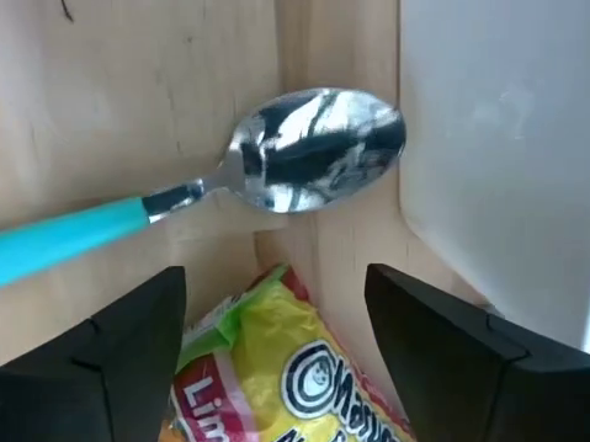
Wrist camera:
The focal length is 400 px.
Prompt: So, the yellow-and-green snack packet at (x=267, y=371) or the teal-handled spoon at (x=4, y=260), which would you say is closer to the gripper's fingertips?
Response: yellow-and-green snack packet

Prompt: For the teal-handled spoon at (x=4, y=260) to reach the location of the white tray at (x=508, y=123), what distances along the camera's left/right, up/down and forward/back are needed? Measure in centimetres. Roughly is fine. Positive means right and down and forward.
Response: (13, -3, -3)

